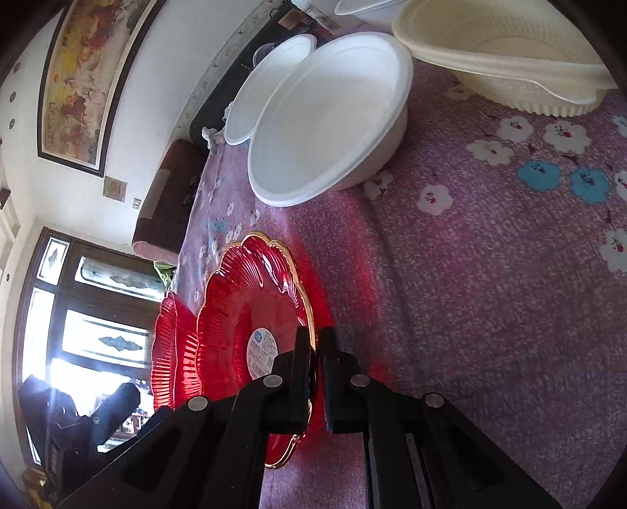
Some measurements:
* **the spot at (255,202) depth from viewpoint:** 9.7 in.
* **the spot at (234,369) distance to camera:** 7.2 in.
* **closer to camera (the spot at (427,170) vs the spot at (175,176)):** The spot at (427,170).
